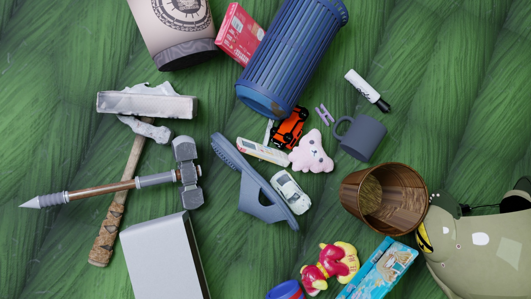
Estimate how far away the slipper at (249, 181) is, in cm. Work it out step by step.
Opposite edges: (211, 134), (296, 230)
Real span across the line of sight ≈ 26.1 cm
Span in pixels = √((296 - 211)² + (230 - 134)²) = 128 px
Focal length ≈ 380 px
Depth = focal length × real span / span in pixels = 380 × 26.1 / 128 = 77.5 cm
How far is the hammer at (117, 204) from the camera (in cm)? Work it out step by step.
Opposite edges: (152, 118), (95, 265)
Real span across the line of sight ≈ 32.2 cm
Span in pixels = √((152 - 95)² + (265 - 118)²) = 158 px
Depth = focal length × real span / span in pixels = 380 × 32.2 / 158 = 77.4 cm
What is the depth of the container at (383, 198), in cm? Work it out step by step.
Opposite edges: (339, 198), (428, 198)
Real span across the line of sight ≈ 17.9 cm
Span in pixels = 428 - 339 = 89 px
Depth = focal length × real span / span in pixels = 380 × 17.9 / 89 = 76.4 cm
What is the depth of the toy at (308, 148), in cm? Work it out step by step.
Opposite edges: (288, 159), (332, 160)
Real span across the line of sight ≈ 9.3 cm
Span in pixels = √((332 - 288)² + (160 - 159)²) = 44 px
Depth = focal length × real span / span in pixels = 380 × 9.3 / 44 = 80.3 cm
